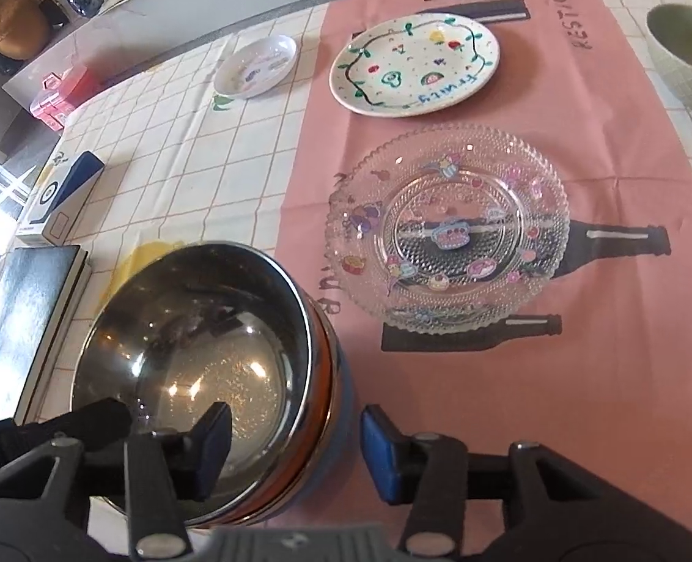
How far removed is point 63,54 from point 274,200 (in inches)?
75.06

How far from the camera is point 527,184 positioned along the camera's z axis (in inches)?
10.48

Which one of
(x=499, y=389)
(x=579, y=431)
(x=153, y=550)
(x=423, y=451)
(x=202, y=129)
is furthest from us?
(x=202, y=129)

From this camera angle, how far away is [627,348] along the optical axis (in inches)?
8.01

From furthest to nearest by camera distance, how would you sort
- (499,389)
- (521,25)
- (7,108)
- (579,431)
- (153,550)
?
(7,108), (521,25), (499,389), (579,431), (153,550)

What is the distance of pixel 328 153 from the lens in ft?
1.121

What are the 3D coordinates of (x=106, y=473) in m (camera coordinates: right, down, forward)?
(-0.047, 0.038, 0.077)

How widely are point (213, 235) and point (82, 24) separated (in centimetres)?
179.1

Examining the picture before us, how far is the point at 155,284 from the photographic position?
0.621 ft

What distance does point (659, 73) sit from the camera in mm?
272

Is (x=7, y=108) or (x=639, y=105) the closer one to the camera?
(x=639, y=105)

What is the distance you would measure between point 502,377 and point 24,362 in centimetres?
37.9

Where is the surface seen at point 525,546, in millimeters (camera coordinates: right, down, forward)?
(27, 37, 54)

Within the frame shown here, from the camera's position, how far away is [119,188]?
439 millimetres

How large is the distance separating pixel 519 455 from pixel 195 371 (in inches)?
5.83

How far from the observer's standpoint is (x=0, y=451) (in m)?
0.113

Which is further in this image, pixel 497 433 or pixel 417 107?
pixel 417 107

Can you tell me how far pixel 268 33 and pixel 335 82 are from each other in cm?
18.5

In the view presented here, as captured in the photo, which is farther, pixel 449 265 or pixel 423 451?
pixel 449 265

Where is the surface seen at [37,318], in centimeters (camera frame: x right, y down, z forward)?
(-28.0, 3.1, 34.9)

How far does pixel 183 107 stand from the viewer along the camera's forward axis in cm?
46.5

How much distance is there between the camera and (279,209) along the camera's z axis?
1.082 ft

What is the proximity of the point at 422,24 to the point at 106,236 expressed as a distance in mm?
362
